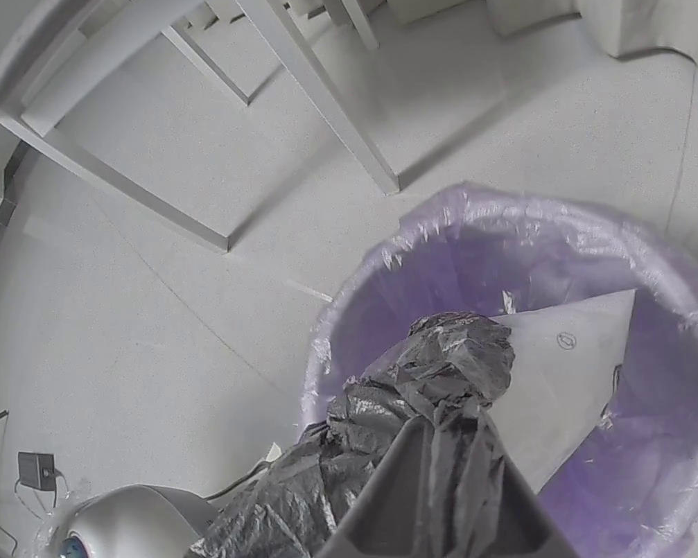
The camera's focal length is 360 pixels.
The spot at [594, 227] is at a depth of 15.6 cm.
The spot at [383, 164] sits 47.1 cm from the camera.
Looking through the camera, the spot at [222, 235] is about 64.6 cm away.
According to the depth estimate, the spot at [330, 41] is 73.2 cm from the camera.
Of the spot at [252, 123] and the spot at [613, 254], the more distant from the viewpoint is the spot at [252, 123].
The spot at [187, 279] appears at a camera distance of 68.8 cm.
